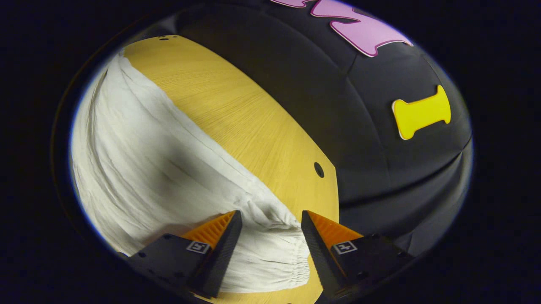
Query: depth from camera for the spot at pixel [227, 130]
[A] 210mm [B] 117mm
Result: A
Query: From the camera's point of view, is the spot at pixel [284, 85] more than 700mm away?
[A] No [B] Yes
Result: A
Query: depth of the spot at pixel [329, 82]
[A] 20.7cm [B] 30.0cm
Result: B
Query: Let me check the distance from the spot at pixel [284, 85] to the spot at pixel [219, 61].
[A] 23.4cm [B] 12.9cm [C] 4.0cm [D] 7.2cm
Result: A
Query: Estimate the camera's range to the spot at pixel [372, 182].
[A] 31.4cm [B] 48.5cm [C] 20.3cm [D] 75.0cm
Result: B
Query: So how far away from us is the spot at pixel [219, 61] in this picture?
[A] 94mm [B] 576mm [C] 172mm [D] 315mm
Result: D
